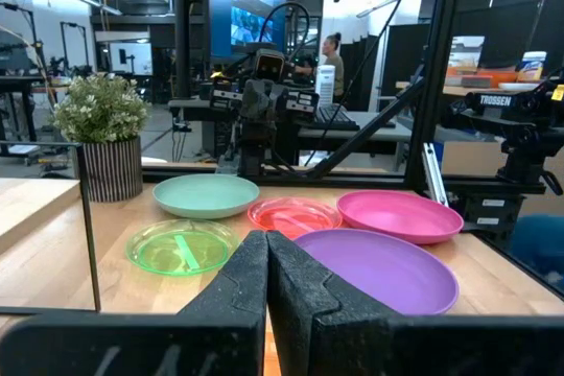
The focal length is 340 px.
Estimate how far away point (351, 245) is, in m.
0.483
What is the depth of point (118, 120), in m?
0.620
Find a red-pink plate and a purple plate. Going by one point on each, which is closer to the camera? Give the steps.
Red-pink plate: at (295, 215), depth ≈ 61.2 cm
Purple plate: at (380, 262), depth ≈ 44.8 cm
Depths: 44.8 < 61.2
Closer to the camera: purple plate
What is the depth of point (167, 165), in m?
0.872
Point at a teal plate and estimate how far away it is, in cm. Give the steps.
Position in the image: (202, 196)
Opposite edges: (154, 196), (257, 196)
Size in pixels = 257 - 154 = 103 px
Actual size ≈ 19.7 cm
Distance = focal length · actual size / size in pixels = 340 · 19.7 / 103 = 65.0 cm
